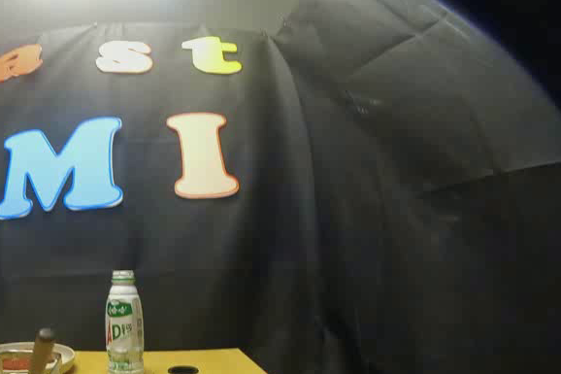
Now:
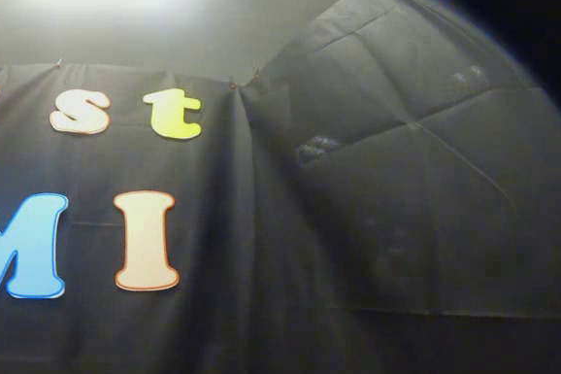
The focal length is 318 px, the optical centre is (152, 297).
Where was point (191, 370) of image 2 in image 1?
[260, 286]
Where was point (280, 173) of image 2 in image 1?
[323, 92]
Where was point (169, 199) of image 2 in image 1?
[220, 119]
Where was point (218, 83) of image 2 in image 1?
[250, 33]
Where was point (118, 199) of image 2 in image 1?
[171, 120]
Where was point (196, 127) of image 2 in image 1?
[237, 64]
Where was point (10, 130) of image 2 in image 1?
[58, 78]
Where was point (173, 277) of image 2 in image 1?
[232, 184]
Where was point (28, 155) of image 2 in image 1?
[78, 94]
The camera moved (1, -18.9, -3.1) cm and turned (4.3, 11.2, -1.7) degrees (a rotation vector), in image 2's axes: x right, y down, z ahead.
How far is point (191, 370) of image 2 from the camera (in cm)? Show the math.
Match in image 1: (260, 286)
Lens distortion: too large to triangulate
Depth by eye ≈ 82.1 cm
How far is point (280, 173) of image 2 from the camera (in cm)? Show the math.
Match in image 1: (323, 92)
Lens distortion: too large to triangulate
Depth by eye ≈ 73.6 cm
